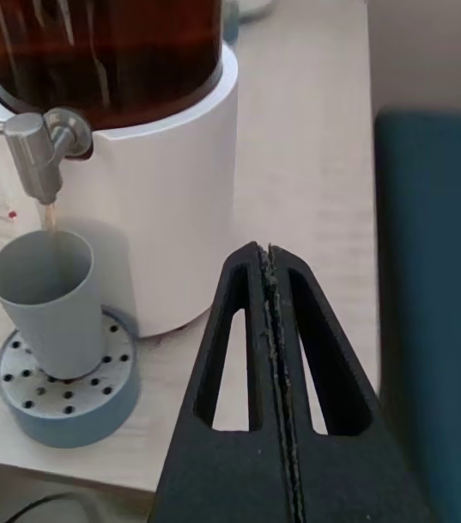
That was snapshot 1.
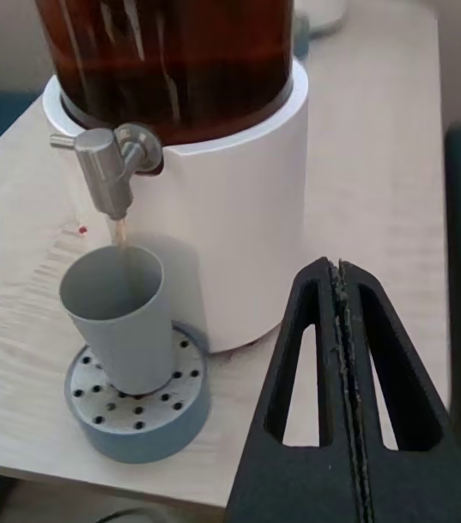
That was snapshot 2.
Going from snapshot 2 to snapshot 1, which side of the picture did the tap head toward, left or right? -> Left.
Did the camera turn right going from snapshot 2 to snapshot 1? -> Yes.
